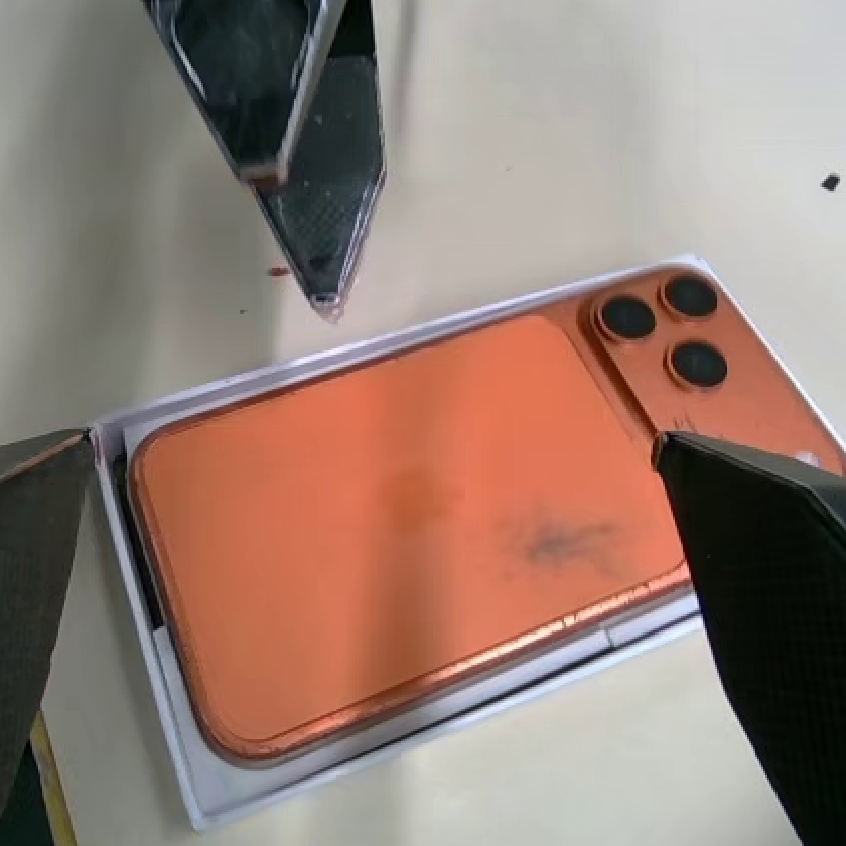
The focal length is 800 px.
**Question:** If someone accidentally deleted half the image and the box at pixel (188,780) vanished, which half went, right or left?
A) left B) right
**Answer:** A) left

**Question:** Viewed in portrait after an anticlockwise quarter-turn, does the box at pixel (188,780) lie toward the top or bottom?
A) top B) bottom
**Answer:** B) bottom

